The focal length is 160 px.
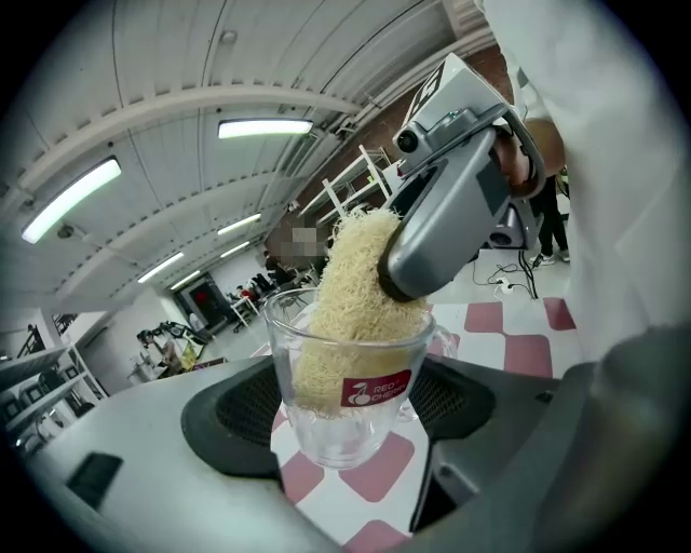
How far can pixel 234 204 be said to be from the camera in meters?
3.36

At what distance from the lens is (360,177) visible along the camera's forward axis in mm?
2988

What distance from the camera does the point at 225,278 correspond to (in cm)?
536.3

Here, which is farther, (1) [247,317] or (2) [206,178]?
(1) [247,317]

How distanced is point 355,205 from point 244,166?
2290 millimetres

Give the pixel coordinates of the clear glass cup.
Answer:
(348, 401)

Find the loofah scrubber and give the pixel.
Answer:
(343,308)

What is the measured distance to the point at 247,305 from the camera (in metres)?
5.11

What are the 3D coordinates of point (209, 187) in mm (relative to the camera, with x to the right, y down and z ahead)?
(-2456, -1601, 2196)

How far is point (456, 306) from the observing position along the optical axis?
293 millimetres

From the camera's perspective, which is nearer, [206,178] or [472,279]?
[472,279]

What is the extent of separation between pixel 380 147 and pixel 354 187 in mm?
999

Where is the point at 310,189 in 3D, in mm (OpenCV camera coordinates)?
(-980, -2339, 4022)

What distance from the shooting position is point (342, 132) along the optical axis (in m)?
2.41

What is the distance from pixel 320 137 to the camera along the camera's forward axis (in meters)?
2.29

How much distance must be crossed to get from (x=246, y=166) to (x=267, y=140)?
0.67 metres

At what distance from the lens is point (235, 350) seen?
309.9 cm

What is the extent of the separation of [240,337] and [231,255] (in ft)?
11.56
